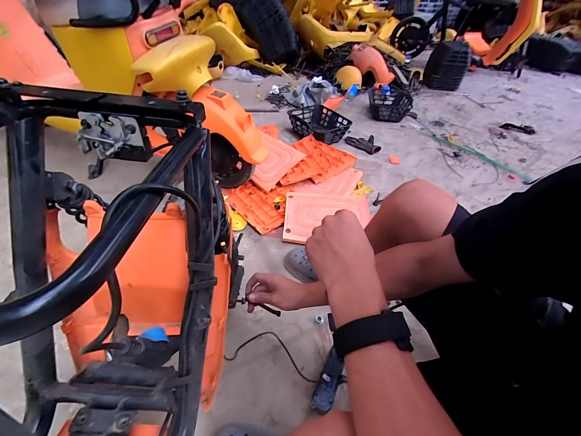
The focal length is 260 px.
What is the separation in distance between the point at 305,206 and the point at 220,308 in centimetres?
64.8

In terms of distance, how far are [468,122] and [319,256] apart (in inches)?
82.98

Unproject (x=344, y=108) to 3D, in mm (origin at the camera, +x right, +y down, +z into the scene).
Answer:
(417, -840, 2023)

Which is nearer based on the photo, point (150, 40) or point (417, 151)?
point (150, 40)

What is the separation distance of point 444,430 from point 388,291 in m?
0.269

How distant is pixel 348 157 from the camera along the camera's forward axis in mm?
1327

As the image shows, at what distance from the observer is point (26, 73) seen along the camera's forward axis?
1093 millimetres

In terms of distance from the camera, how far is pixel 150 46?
2.450 feet

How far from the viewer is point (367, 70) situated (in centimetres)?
229.3

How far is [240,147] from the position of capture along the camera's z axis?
900 mm

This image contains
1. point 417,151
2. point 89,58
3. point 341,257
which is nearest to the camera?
point 341,257

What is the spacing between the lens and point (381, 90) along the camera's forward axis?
2139mm

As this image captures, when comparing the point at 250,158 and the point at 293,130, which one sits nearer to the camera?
the point at 250,158

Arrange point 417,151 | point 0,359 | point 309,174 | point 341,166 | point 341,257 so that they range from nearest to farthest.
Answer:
point 341,257 → point 0,359 → point 309,174 → point 341,166 → point 417,151

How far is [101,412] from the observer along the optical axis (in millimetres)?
330

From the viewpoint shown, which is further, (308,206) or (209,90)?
(308,206)

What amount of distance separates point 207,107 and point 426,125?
1589 millimetres

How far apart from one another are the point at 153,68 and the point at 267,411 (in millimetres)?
909

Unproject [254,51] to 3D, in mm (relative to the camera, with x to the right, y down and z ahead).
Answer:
(-321, -1492, 2366)

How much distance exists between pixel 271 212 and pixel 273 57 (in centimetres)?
205.1

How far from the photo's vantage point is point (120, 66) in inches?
31.32

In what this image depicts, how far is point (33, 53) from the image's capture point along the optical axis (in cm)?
109.5

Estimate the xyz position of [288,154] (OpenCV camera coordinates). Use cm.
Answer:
(-0.8, -28.7, 120.3)
